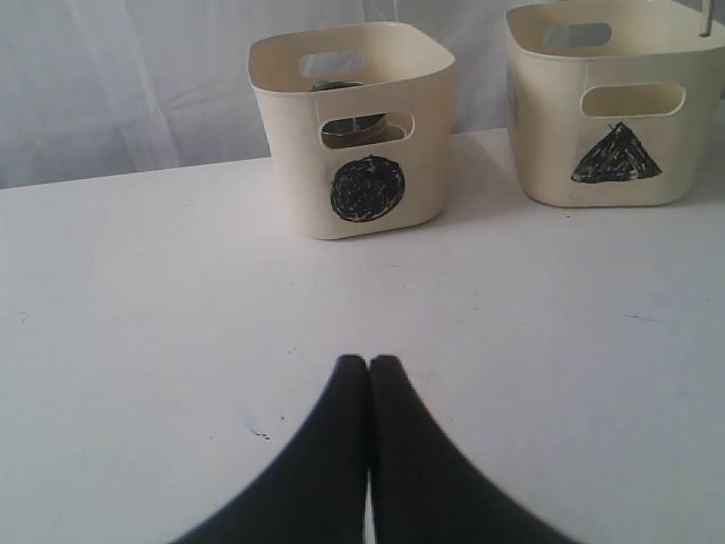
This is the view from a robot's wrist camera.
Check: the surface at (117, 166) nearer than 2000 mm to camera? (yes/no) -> yes
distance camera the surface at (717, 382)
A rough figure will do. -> 341 mm
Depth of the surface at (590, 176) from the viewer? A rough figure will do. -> 499 mm
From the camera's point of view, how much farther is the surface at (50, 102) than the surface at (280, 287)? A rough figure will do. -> 262 mm
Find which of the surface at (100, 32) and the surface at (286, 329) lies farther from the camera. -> the surface at (100, 32)
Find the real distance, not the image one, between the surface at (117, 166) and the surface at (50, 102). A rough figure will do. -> 110 mm
